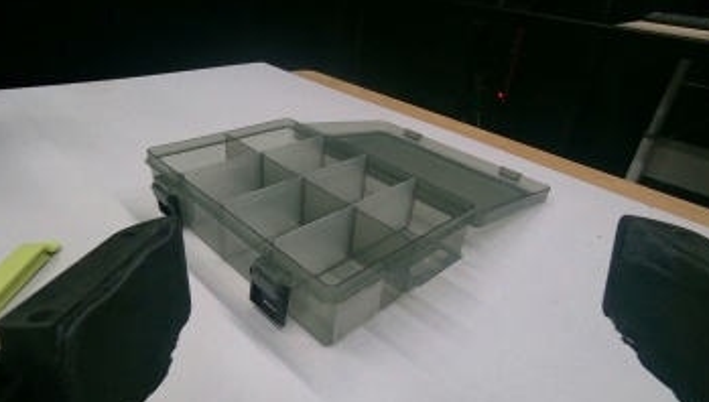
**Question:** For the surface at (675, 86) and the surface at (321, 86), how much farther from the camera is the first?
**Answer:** 2.3 feet

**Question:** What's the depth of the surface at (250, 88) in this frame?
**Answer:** 2.0 feet

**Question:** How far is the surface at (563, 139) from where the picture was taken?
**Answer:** 5.5 feet

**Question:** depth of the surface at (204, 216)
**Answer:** 0.9 feet

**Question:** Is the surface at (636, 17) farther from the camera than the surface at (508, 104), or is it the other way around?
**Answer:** the surface at (508, 104)

